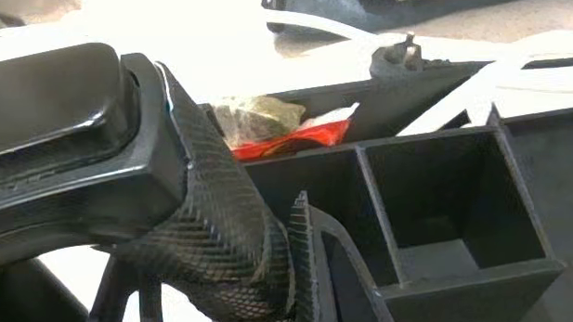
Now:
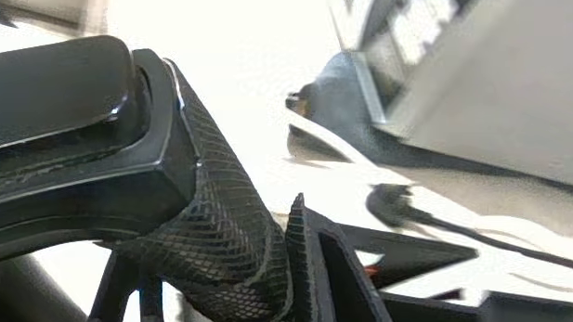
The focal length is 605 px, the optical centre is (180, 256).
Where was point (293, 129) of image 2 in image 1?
[272, 26]
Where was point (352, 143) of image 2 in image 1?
[341, 19]
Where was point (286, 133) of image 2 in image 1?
[269, 34]
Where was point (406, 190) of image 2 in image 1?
[411, 45]
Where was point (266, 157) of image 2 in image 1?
[254, 63]
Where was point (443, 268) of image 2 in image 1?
[443, 99]
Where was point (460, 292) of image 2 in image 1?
[466, 116]
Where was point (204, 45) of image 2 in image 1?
out of view
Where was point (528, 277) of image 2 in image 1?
out of view
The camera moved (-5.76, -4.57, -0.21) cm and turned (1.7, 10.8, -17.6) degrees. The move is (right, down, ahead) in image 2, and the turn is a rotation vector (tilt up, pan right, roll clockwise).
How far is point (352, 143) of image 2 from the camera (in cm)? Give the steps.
Match in image 1: (341, 19)
Lens distortion: small
Corrected for the turn = (341, 19) rotated by (-1.7, -10.8, 17.6) degrees = (282, 88)
Parallax in x = 282 - 352 = -70 px
Pixels from centre = 282 - 180 = 102 px
Depth = (focal length · move right - pixels from centre · move ahead) / parallax = (605 · (-5.76) - 102 · (-0.21)) / (-70) = (-3484.8 - (-21.42)) / (-70) = -3463.38 / (-70) = 49.5 cm
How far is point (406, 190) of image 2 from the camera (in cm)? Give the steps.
Match in image 1: (411, 45)
Lens distortion: small
Corrected for the turn = (411, 45) rotated by (-1.7, -10.8, 17.6) degrees = (334, 134)
Parallax in x = 334 - 406 = -72 px
Pixels from centre = 334 - 180 = 154 px
Depth = (focal length · move right - pixels from centre · move ahead) / parallax = (605 · (-5.76) - 154 · (-0.21)) / (-72) = (-3484.8 - (-32.34)) / (-72) = -3452.46 / (-72) = 48.0 cm
